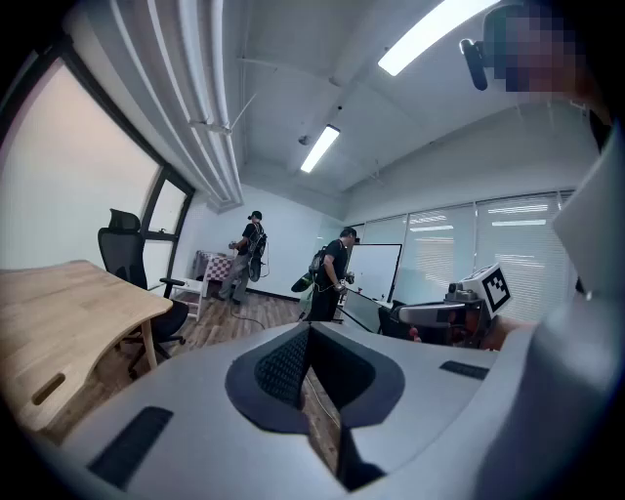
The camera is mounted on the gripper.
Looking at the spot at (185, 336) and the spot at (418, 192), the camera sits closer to the spot at (185, 336).
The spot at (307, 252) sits 12.2 feet from the camera.
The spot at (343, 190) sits 13.2 feet from the camera.
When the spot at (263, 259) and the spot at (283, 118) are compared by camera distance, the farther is the spot at (263, 259).
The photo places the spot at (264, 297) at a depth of 11.1 feet.
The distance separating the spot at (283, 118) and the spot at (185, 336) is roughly 11.0 feet.
